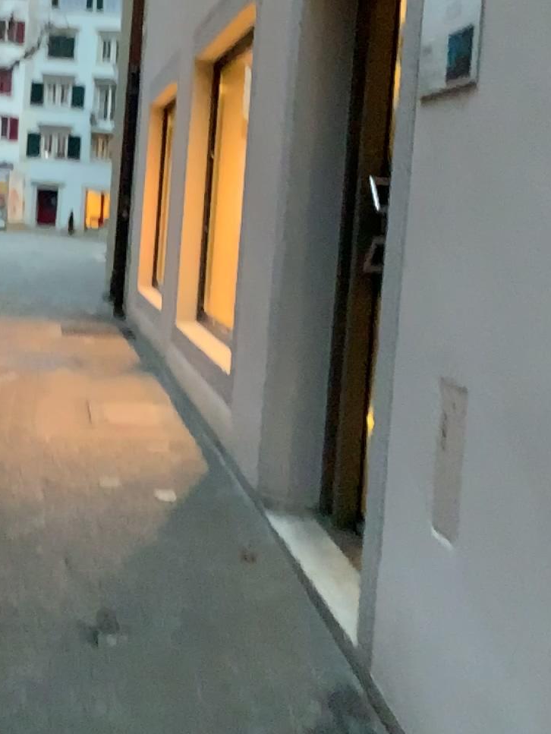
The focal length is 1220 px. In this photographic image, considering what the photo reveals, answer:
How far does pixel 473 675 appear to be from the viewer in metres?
2.32

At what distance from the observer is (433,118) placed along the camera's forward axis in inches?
105

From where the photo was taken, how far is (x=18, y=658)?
3010 millimetres

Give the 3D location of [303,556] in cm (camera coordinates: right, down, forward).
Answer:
(8, 58, 384)

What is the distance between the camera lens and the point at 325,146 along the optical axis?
4.32 m

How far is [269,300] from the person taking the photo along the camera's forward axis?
4482 millimetres

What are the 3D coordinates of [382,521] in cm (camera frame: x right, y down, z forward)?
(25, 36, 297)

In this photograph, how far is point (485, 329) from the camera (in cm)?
234

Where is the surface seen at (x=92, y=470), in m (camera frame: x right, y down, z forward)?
(-0.72, 0.41, 4.80)

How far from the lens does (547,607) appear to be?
202 cm

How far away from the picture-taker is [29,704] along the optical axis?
2787 millimetres

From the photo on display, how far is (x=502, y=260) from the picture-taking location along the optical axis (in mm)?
2268
